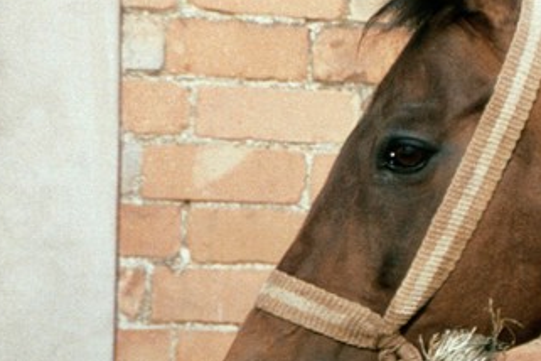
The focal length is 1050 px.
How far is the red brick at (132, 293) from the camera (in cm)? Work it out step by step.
Opposite edges: (133, 267), (131, 319)
Real size ≈ 12.0 cm
Size in pixels = √((133 - 131)² + (319 - 267)²) = 52 px
Distance = focal length · real size / size in pixels = 1050 · 12.0 / 52 = 242.3 cm
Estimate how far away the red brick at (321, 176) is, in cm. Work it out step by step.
Opposite edges: (333, 154), (310, 200)
Real size ≈ 12.0 cm
Size in pixels = √((333 - 310)² + (200 - 154)²) = 51 px
Distance = focal length · real size / size in pixels = 1050 · 12.0 / 51 = 247.1 cm
